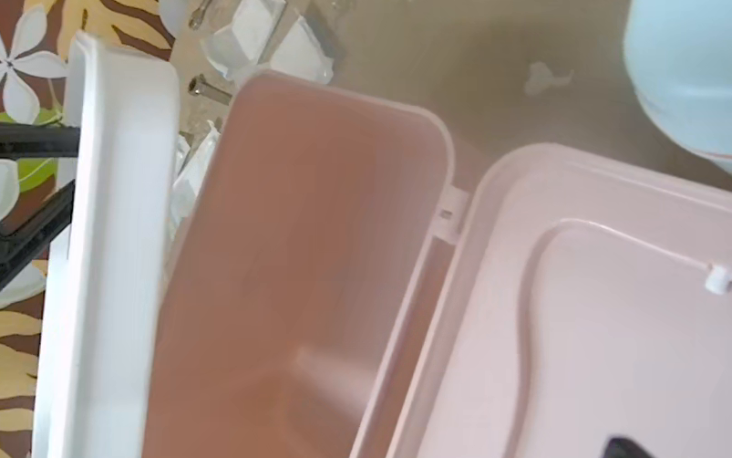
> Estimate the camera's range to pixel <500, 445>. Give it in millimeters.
In camera coordinates, pixel <500, 445> has a depth of 218mm.
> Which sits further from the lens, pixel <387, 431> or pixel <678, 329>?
Comparing pixel <387, 431> and pixel <678, 329>, the more distant object is pixel <387, 431>.
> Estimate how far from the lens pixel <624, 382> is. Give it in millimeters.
The photo places pixel <624, 382> at a depth of 202mm.
